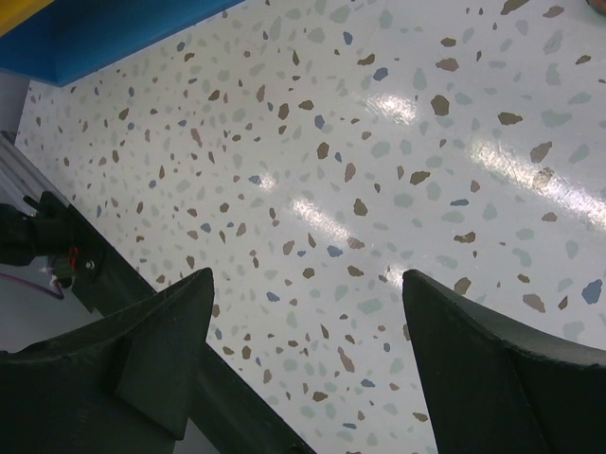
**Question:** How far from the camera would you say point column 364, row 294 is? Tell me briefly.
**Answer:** The camera is separated from point column 364, row 294 by 40.5 cm.

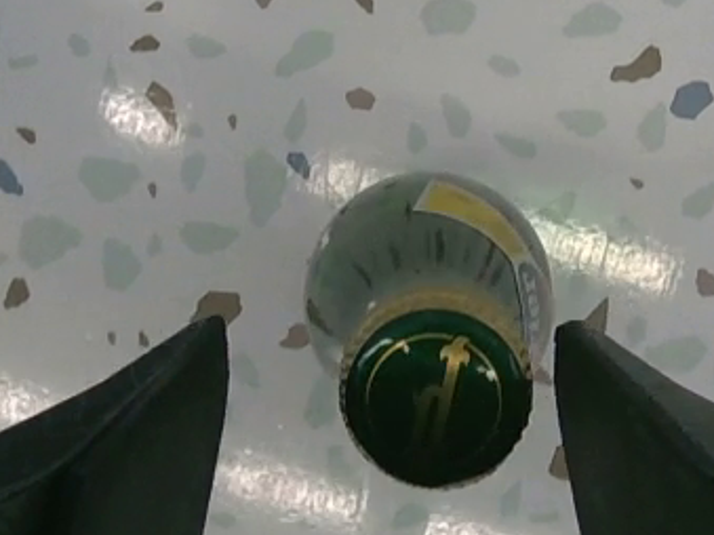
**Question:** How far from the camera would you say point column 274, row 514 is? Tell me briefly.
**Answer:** The camera is separated from point column 274, row 514 by 31.0 cm.

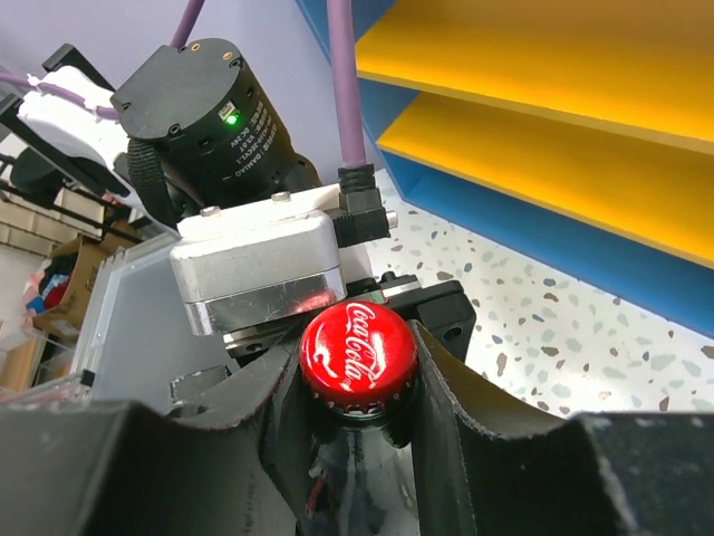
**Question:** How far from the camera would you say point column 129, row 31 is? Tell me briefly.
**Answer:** The camera is separated from point column 129, row 31 by 61.6 cm.

